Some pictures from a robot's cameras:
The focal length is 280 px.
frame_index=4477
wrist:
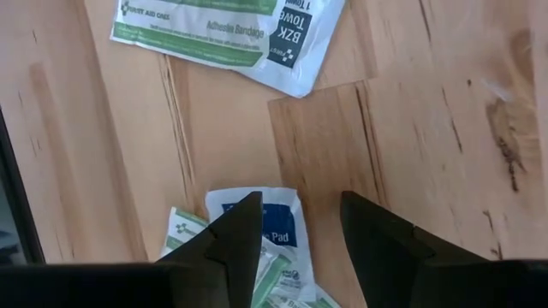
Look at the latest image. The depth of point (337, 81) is 0.102 m.
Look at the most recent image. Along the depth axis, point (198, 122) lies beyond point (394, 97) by 0.030 m.
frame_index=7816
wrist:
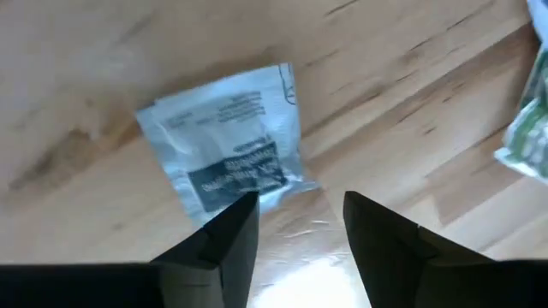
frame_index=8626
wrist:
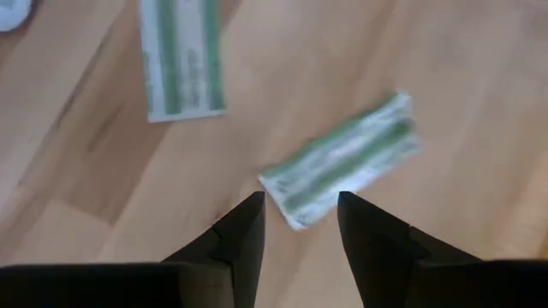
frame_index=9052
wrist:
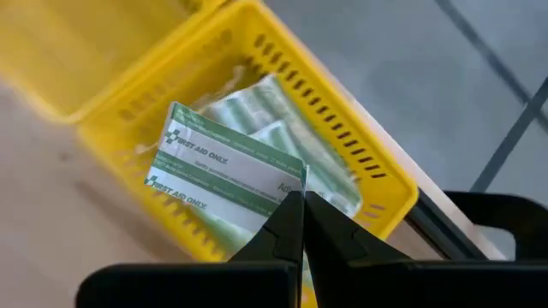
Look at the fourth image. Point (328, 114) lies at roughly 0.169 m from the camera.
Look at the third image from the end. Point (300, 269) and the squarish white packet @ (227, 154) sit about 0.081 m from each other.
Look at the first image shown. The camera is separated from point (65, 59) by 0.150 m.
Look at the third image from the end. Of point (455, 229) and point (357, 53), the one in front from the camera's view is point (357, 53).
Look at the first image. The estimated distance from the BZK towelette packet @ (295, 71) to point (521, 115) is 0.074 m.
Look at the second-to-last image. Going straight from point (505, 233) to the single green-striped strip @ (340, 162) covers 0.117 m.
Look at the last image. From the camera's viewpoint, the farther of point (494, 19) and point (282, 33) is point (494, 19).
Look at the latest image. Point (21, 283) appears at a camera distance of 0.163 m.
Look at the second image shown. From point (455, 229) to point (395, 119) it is 0.098 m.
